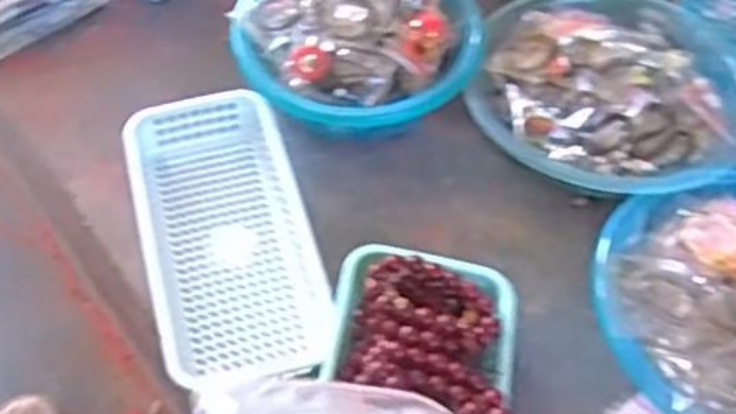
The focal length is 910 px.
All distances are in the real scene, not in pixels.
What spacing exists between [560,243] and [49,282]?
514mm

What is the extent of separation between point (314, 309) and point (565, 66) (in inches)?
11.89

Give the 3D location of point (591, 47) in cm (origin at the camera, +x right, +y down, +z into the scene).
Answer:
(19.5, -14.2, 81.1)

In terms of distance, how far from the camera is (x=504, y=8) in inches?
34.05

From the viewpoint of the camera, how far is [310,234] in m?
0.751

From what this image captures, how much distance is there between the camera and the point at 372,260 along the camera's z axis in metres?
0.693

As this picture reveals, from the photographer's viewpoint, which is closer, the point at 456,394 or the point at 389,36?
the point at 456,394

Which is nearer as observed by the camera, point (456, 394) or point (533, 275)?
point (456, 394)

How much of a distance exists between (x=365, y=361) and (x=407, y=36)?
0.295m

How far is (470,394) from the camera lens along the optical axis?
0.652m

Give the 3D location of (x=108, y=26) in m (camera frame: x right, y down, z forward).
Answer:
(-0.273, -0.188, 0.915)

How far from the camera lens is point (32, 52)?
89.6 centimetres

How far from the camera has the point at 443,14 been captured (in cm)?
84.0

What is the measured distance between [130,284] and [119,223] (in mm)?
79

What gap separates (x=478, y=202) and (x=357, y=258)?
0.155 meters

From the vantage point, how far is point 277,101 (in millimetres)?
793

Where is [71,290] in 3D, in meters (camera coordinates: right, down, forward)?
(-0.309, 0.087, 0.932)

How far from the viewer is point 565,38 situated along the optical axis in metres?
0.825

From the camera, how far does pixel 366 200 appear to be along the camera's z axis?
0.794 meters

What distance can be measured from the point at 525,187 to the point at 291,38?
24.3 cm
